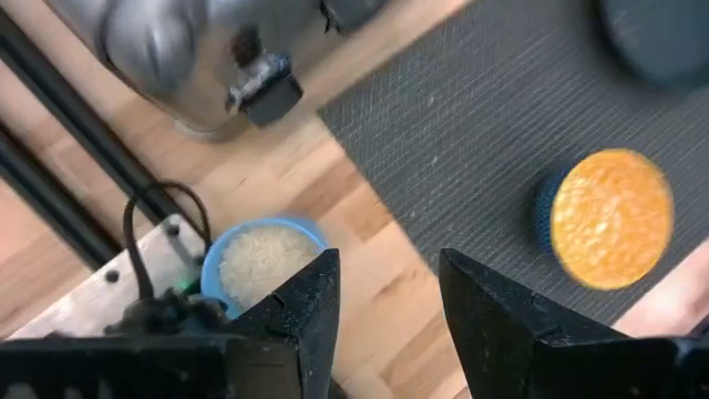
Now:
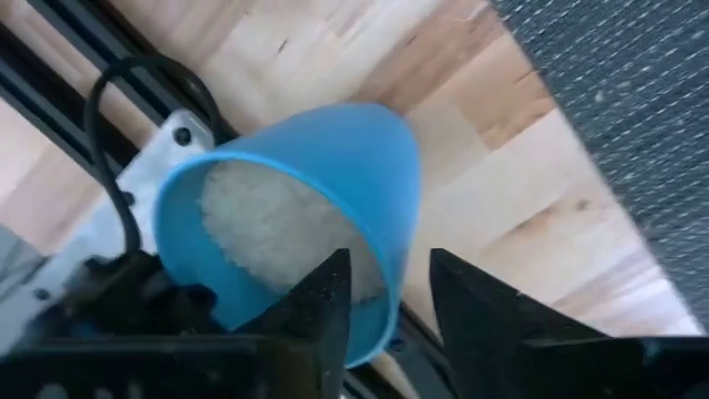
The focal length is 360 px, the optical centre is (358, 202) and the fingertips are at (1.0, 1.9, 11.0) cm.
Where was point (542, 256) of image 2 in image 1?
[398, 309]
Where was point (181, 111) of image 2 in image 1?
[175, 215]
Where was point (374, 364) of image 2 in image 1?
out of view
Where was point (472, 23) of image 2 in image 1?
[347, 177]
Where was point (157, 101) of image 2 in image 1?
[159, 209]
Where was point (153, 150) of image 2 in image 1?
[147, 240]
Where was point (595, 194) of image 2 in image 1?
[420, 268]
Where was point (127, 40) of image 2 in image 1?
[145, 173]
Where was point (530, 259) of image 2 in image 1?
[391, 312]
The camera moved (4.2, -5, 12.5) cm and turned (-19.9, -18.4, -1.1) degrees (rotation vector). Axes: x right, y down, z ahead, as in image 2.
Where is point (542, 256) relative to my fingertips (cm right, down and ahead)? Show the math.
In image 1: (398, 309)
Lens distortion: small
With the camera's turn undone = (398, 309) rotated by (19.9, 18.4, 1.1) degrees = (519, 186)
Shift in y = 186 − 256 = -70 px
Pixels from centre = 186 − 202 = -16 px
Depth = (focal length × move down − pixels from centre × move ahead) / shift = (360 × (-5) − (-16) × 12.5) / (-70) = (-1800 − (-200)) / (-70) = -1600 / (-70) = 22.9 cm
Right of the camera = (x − centre x) × depth / focal length = (542 − 358) × 22.9 / 360 = 11.7 cm
Down from the camera = (y − centre y) × depth / focal length = (256 − 202) × 22.9 / 360 = 3.4 cm
From the fingertips = (right, down, depth) − fingertips = (11.7, 3.4, 22.9) − (1.0, 1.9, 11.0) = (10.7, 1.5, 11.9) cm
Between the fingers? no
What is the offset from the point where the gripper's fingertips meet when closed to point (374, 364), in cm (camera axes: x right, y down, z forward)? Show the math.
In image 1: out of view, so can't triangulate
Depth by eye ≈ 27.1 cm
Right of the camera = (x − centre x) × depth / focal length = (374 − 358) × 27.1 / 360 = 1.2 cm
Down from the camera = (y − centre y) × depth / focal length = (364 − 202) × 27.1 / 360 = 12.2 cm
From the fingertips = (right, down, depth) − fingertips = (1.2, 12.2, 27.1) − (1.0, 1.9, 11.0) = (0.2, 10.3, 16.1) cm
Between the fingers? no
